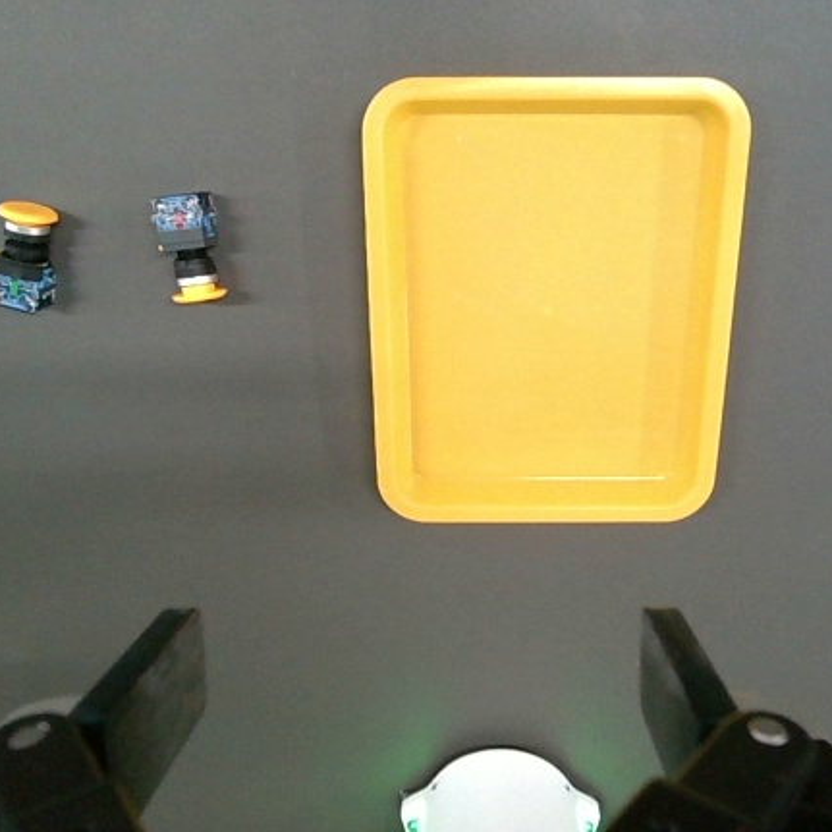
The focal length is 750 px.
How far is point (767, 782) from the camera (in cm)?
9.4
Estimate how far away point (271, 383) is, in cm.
59.6
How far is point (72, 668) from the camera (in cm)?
68.0
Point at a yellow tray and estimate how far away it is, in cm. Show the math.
Location: (553, 219)
Edges: (552, 519), (557, 77)
Apparent size = √((557 − 552)² + (519 − 77)²) = 442 px
True size ≈ 33.1 cm
Distance from the camera = focal length × true size / apparent size = 750 × 33.1 / 442 = 56.2 cm
